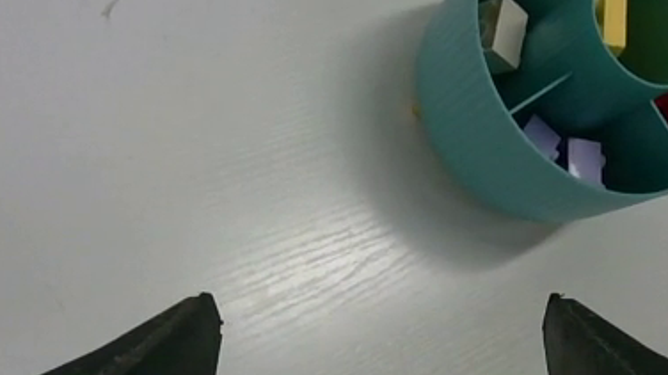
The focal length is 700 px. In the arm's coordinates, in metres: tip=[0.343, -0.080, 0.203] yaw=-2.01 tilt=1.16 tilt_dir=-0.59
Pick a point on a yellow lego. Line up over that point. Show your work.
Yellow lego: at (610, 4)
Spot straight below the gripper: (256, 371)
Gap right in the image ≈ 0.127 m
Gap up in the image ≈ 0.149 m
Image right, in the arm's axes = (cos(yaw), sin(yaw)) = (cos(-2.01), sin(-2.01)) = (-0.425, -0.905)
Image up, in the arm's axes = (-sin(yaw), cos(yaw)) = (0.905, -0.425)
Move = gap right × image right + gap up × image up = 0.127 × (-0.425, -0.905) + 0.149 × (0.905, -0.425) = (0.081, -0.178) m
Target = tip + move = (0.343, -0.080) + (0.081, -0.178) = (0.424, -0.258) m
Length of the move = √(0.081² + (-0.178)²) = 0.196 m
Already lined up (within 0.02 m)? 0.196 ≥ 0.02, so no
